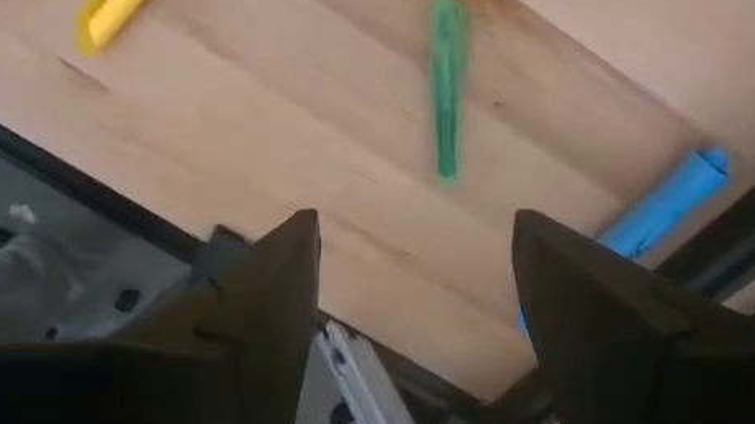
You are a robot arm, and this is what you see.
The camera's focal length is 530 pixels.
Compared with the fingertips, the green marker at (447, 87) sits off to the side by 2.2 cm right.
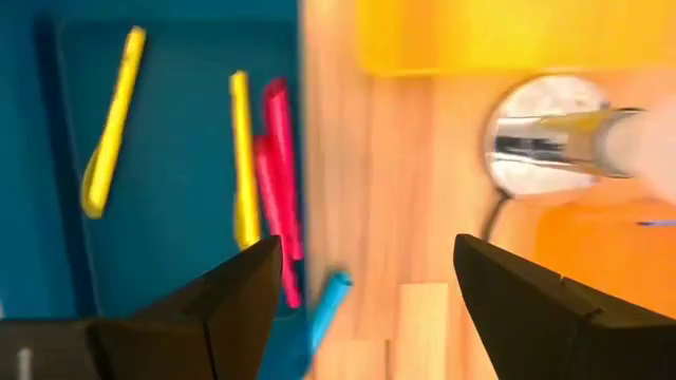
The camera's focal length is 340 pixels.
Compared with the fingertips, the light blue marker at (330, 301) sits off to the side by 1.9 cm left.
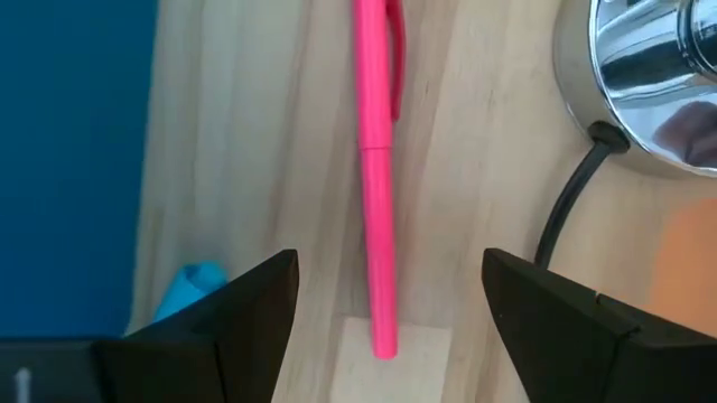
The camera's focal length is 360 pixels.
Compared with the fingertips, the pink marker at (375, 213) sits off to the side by 0.5 cm left.
